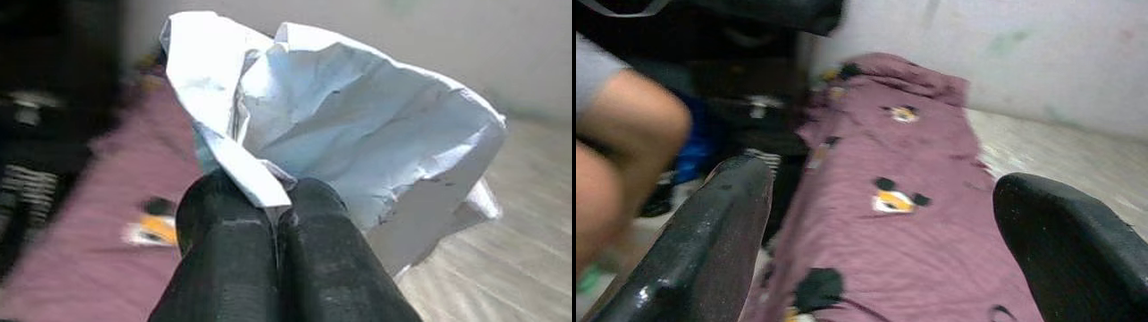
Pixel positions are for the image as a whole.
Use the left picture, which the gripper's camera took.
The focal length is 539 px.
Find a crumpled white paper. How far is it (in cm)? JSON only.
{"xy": [355, 136], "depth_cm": 11.2}
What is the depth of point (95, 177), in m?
0.87
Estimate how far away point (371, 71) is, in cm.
10.6
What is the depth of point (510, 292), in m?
0.74
